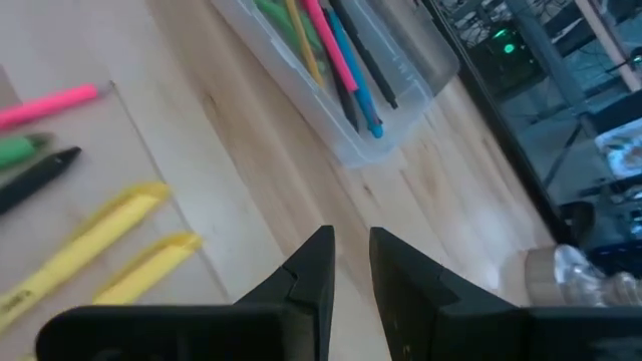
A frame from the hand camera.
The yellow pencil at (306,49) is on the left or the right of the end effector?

Left.

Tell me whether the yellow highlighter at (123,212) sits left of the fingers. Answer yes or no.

Yes.

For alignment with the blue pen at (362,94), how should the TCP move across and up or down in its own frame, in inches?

1.0 inches to the right; 1.1 inches up.

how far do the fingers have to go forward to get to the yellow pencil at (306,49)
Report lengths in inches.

Approximately 7.7 inches.

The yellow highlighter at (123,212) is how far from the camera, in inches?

Approximately 6.3 inches.

